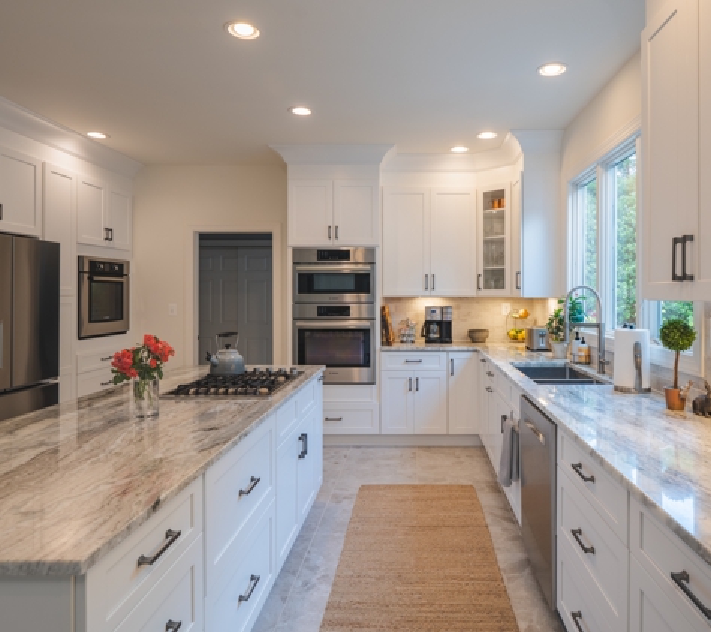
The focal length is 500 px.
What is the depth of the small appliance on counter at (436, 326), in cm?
468.0
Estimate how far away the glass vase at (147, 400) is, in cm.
181.8
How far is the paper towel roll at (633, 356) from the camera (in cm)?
224.6
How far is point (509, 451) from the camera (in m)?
2.688
